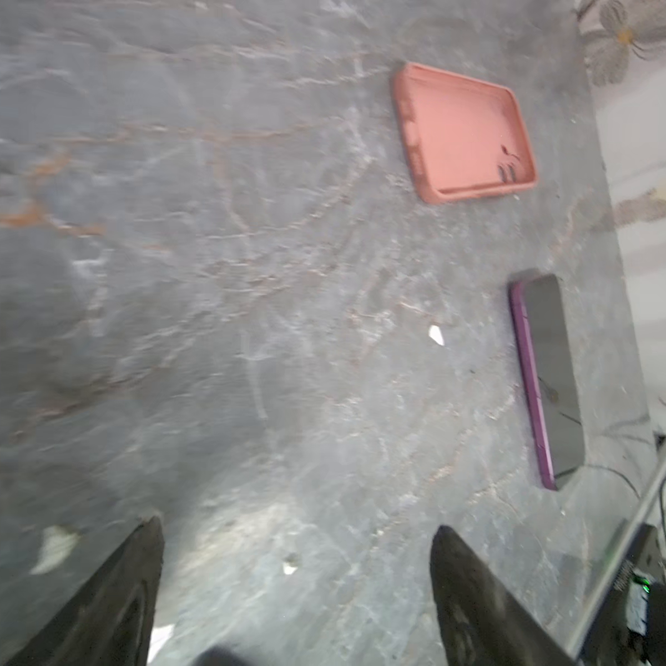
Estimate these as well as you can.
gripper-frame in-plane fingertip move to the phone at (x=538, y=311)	right by 18.0 cm, down by 2.4 cm
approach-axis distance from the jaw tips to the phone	18.6 cm
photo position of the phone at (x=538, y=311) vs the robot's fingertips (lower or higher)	higher
